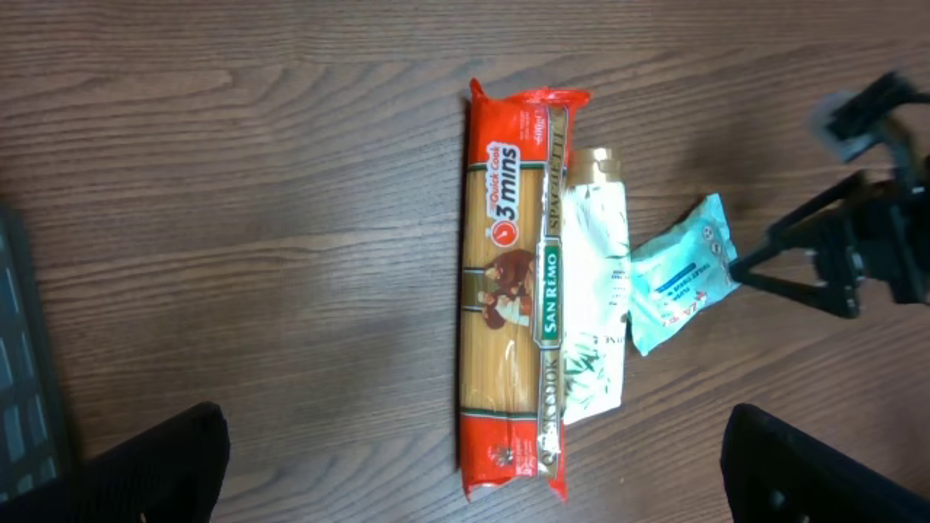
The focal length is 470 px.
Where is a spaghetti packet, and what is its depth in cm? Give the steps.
Pixel: (512, 430)
Endpoints: (507, 481), (530, 92)
Apparent size = sqrt((530 - 507)^2 + (481 - 92)^2) = 390 px
Physical size: about 28.3 cm
Distance from the camera = focal length * physical size / apparent size = 470 * 28.3 / 390 = 34.1 cm
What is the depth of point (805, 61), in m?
0.453
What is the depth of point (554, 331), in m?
0.338
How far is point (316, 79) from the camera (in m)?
0.344
